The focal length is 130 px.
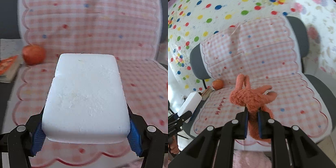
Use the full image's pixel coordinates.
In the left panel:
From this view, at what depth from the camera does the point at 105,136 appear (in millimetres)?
82

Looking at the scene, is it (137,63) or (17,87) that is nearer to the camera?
(17,87)

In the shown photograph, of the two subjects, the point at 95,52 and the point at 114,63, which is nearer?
the point at 114,63

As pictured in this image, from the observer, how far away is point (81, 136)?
82 millimetres

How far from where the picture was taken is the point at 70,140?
85 millimetres

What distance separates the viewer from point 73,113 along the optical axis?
9.1 centimetres

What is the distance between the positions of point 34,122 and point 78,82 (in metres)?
0.051

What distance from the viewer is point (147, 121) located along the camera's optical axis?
24.9 centimetres

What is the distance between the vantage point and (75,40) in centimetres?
40.6

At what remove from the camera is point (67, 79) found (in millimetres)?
116

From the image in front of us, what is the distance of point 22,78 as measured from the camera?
0.327 meters

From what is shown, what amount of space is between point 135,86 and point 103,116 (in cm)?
29.5

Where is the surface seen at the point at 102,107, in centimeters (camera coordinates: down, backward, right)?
(1.8, -9.4, 1.4)

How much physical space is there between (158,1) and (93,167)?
635 mm

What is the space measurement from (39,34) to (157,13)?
500mm

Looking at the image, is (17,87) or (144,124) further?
(17,87)

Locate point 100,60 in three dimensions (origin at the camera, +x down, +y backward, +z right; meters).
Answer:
(-0.025, -0.132, 0.017)
